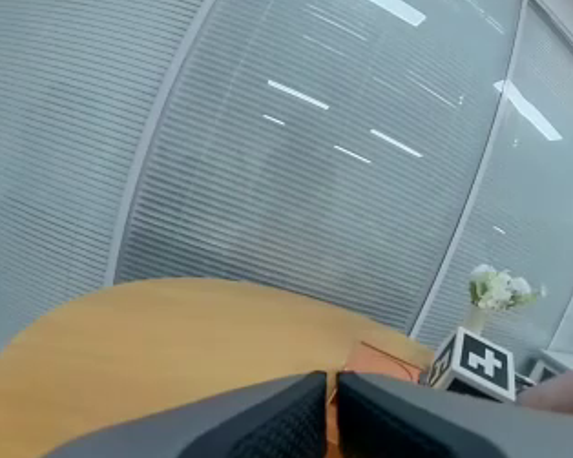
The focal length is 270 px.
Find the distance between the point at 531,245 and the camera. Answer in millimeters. 986 millimeters or so.
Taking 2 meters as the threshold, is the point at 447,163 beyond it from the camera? nope
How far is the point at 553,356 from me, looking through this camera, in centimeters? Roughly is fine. I'd say 101 centimeters.
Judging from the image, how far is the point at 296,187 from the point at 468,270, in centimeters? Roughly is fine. About 77 centimeters, straight-line.
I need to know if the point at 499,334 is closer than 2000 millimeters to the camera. yep
